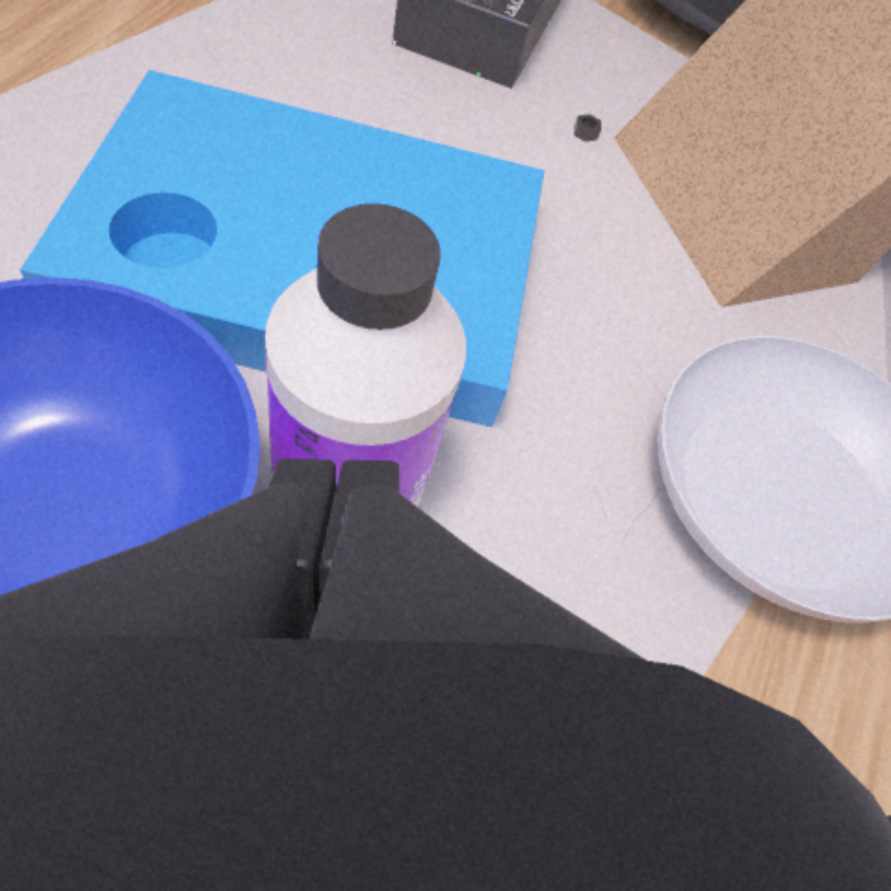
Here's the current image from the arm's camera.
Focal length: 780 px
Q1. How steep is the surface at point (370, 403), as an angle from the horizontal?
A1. About 57 degrees.

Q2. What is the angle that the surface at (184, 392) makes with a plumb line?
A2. About 37 degrees.

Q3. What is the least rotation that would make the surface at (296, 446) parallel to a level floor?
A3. About 90 degrees.

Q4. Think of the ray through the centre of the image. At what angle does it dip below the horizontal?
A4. About 58 degrees.

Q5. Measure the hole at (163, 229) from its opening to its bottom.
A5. About 2.2 cm.

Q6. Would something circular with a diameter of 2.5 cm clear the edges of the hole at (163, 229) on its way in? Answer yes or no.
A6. Yes.

